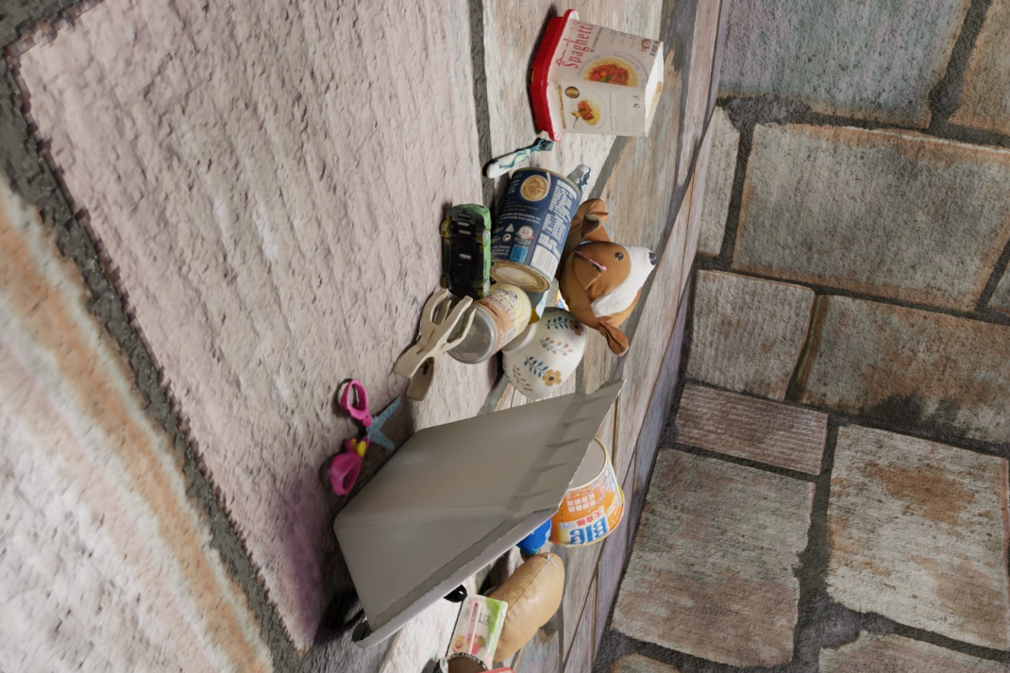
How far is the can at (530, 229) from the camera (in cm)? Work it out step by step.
Edges: (551, 171), (512, 285)
True size ≈ 12.5 cm
Size in pixels = sqrt((551 - 512)^2 + (285 - 171)^2) = 120 px
Focal length ≈ 870 px
Depth = focal length * true size / size in pixels = 870 * 12.5 / 120 = 90.6 cm
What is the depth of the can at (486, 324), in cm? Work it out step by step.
Edges: (452, 358), (525, 292)
True size ≈ 9.6 cm
Size in pixels = sqrt((525 - 452)^2 + (358 - 292)^2) = 98 px
Depth = focal length * true size / size in pixels = 870 * 9.6 / 98 = 85.2 cm
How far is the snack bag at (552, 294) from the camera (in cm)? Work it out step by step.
Edges: (575, 168), (538, 319)
True size ≈ 17.6 cm
Size in pixels = sqrt((575 - 538)^2 + (319 - 168)^2) = 155 px
Depth = focal length * true size / size in pixels = 870 * 17.6 / 155 = 98.8 cm
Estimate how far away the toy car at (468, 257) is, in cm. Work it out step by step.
Edges: (464, 204), (464, 297)
True size ≈ 8.3 cm
Size in pixels = 297 - 204 = 93 px
Depth = focal length * true size / size in pixels = 870 * 8.3 / 93 = 77.6 cm
